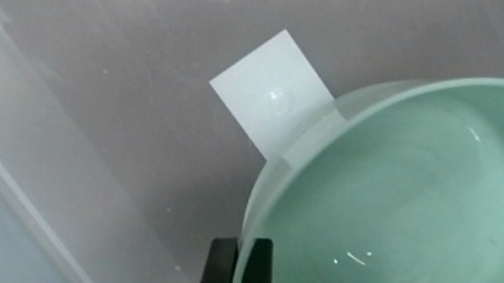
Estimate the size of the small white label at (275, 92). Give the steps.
Actual span ~ 3.5 cm
Edge pixels: (237, 120), (312, 67)
Span in the image = sqrt((312 - 237)**2 + (120 - 67)**2) = 92 px
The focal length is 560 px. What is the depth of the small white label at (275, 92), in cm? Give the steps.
Depth = focal length * actual span / span in the image = 560 * 3.5 / 92 = 21.3 cm
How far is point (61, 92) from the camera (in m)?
0.21
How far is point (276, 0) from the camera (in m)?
0.20
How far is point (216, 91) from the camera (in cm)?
20.8
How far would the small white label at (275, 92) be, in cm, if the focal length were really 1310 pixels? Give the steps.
Depth = focal length * actual span / span in the image = 1310 * 3.5 / 92 = 49.8 cm
